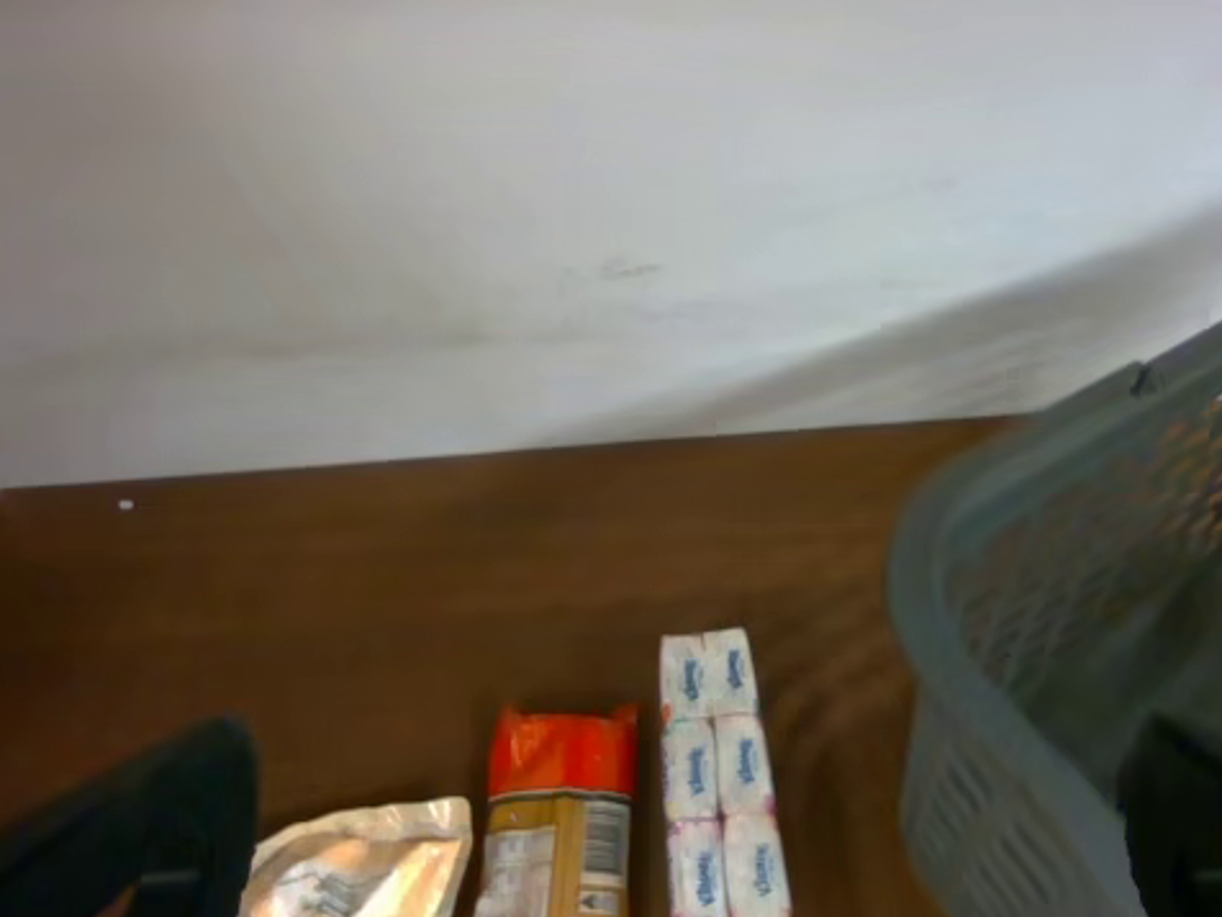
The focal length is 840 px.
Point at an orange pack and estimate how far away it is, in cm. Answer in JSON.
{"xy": [566, 756], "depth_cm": 48.7}
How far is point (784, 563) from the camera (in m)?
0.62
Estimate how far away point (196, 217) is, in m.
0.51
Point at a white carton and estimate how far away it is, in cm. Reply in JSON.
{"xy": [743, 741], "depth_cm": 45.6}
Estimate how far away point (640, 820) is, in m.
0.50
